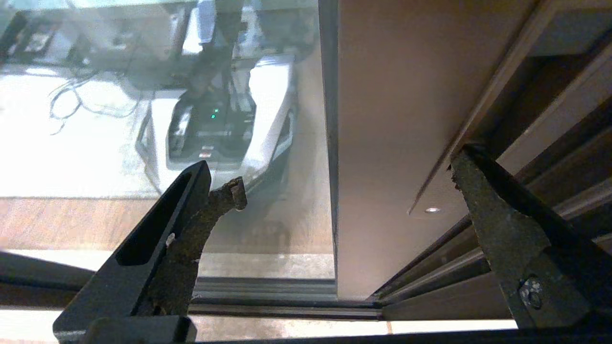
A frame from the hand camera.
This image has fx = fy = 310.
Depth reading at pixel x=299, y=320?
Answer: Looking through the camera, pixel x=299, y=320 is about 986 mm away.
